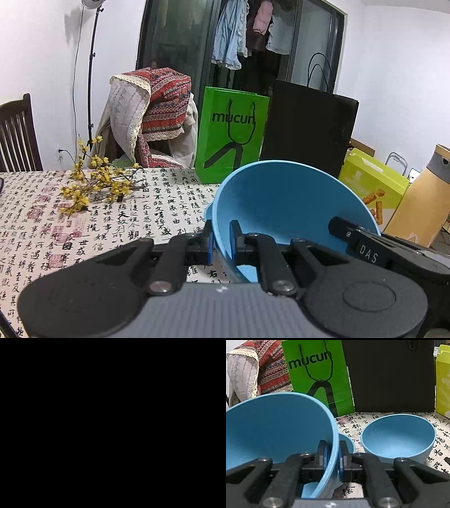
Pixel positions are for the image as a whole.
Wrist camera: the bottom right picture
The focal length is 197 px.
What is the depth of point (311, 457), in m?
0.106
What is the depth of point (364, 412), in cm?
64.3
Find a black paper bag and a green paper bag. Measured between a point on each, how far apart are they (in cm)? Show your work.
Black paper bag: pixel (389, 356), depth ≈ 53.3 cm
Green paper bag: pixel (317, 374), depth ≈ 58.7 cm
Difference in the image plane ≈ 21.1 cm
Depth difference = 58.7 − 53.3 = 5.4 cm
Total distance = √(difference in the image plane² + depth difference²) = √(21.1² + 5.4²) = 21.8 cm
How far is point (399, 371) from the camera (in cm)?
54.0
